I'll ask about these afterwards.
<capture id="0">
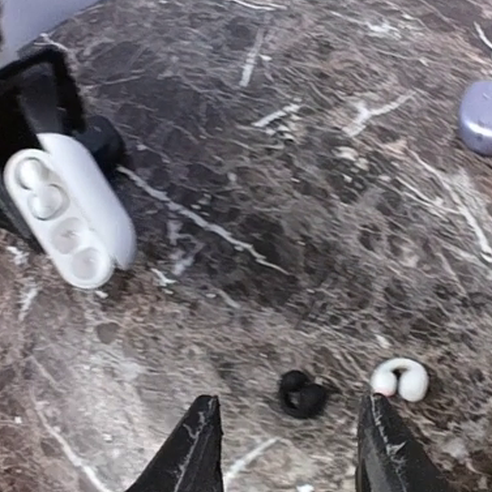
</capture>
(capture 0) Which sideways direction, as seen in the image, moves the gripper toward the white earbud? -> right
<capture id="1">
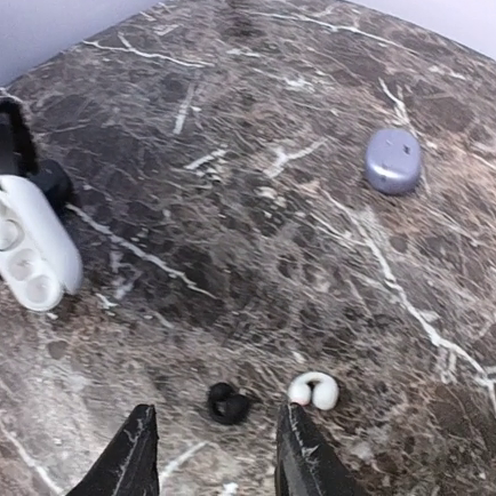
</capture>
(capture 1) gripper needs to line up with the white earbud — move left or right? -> right
